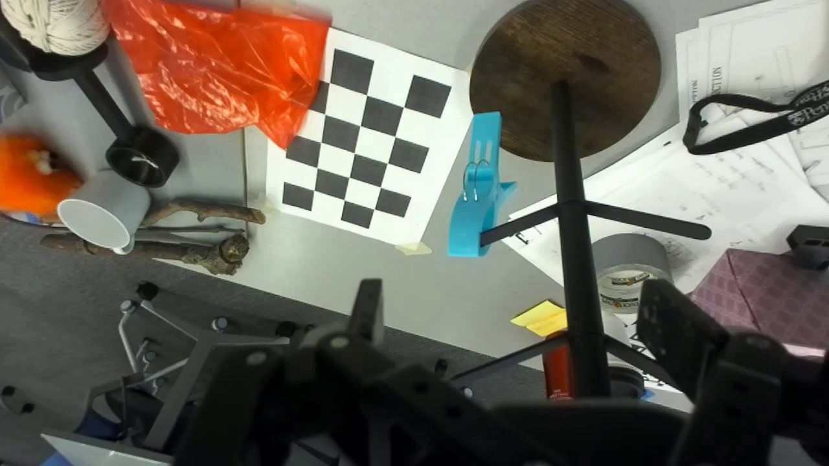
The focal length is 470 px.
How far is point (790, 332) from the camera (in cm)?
48.7
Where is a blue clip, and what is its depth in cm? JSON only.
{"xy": [482, 198], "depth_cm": 34.7}
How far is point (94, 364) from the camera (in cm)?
328.7
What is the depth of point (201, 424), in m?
0.09
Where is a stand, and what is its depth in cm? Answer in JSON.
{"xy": [574, 208], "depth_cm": 32.2}
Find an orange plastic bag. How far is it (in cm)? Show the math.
Location: (225, 65)
Edges: (129, 58), (317, 87)
Size in the image = sqrt((317 - 129)^2 + (87 - 58)^2) = 190 px
Physical size ≈ 18.6 cm
Distance from the camera = focal length * physical size / size in the image = 470 * 18.6 / 190 = 46.0 cm
